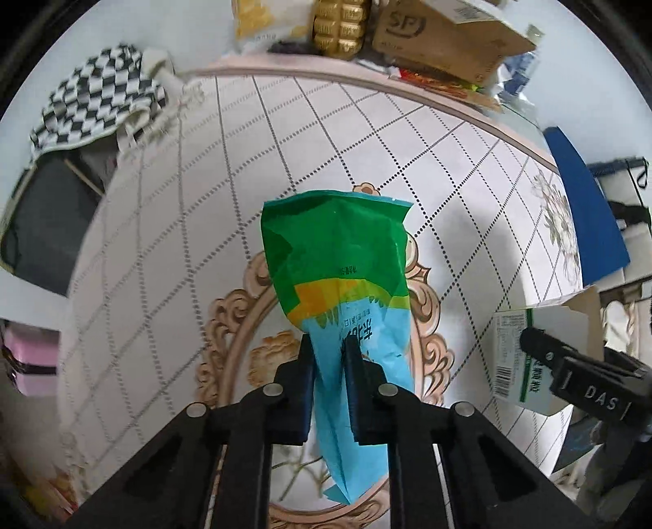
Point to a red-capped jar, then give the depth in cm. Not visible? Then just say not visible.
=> not visible
If I drew a straight line from the spot at (433, 324) to the table located at (326, 134), how long would it be? Measure in cm. Leave out the unit. Not visible? Then just say not visible.
=> 26.1
How far away from the viewer does the spot at (202, 172) sit? Measure in cm. Leave out the unit.
=> 26.4
